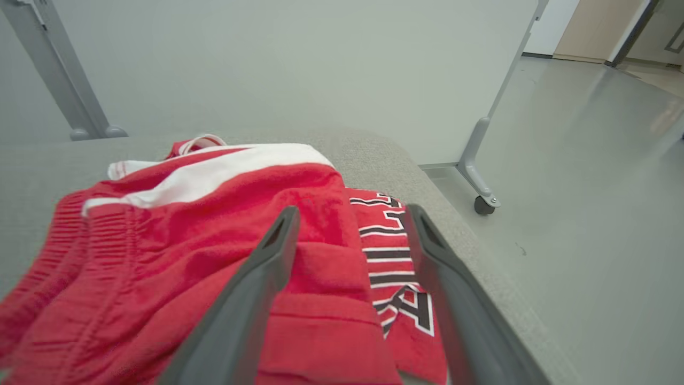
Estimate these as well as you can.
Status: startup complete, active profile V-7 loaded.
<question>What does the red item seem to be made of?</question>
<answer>It seems to be made of soft fabric.</answer>
<question>Is pixel (x=247, y=236) more than 30 centimeters from where the picture was taken? Yes or no?</question>
<answer>no</answer>
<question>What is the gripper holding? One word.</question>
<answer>Nothing</answer>
<question>I want to know how far pixel (x=286, y=191) is from the camera. I need it in cm.</question>
<answer>17.3</answer>
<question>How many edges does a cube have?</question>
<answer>A cube has 12 edges.</answer>
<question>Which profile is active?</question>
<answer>The active profile is V-7.</answer>
<question>How far from the camera would you say the garment at (x=213, y=240) is, in cm?</question>
<answer>13.6</answer>
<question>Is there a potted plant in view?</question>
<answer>No, there is no potted plant in view.</answer>
